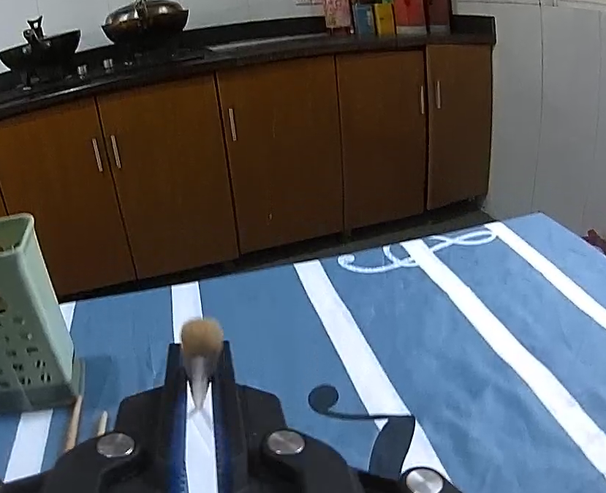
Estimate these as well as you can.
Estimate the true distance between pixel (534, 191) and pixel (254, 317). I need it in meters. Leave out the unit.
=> 1.67
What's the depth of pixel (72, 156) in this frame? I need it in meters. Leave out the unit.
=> 1.25
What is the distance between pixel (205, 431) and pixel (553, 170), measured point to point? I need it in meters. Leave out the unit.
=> 1.72
